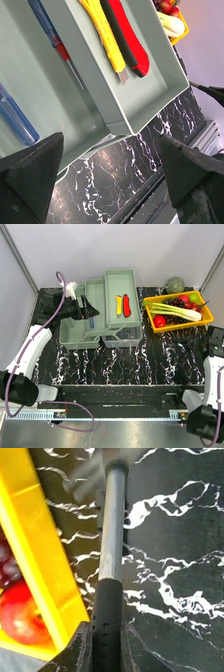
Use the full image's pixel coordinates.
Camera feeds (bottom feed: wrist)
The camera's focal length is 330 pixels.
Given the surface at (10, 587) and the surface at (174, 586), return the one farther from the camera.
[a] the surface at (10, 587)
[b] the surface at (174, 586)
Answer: [a] the surface at (10, 587)
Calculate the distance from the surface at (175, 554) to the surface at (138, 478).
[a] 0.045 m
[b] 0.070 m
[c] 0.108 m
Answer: [b] 0.070 m
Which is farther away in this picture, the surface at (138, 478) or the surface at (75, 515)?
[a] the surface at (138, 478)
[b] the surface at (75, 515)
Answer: [b] the surface at (75, 515)
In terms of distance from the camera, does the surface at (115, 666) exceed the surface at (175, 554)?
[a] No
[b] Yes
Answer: [a] No
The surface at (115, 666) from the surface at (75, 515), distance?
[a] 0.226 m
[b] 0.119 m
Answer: [a] 0.226 m
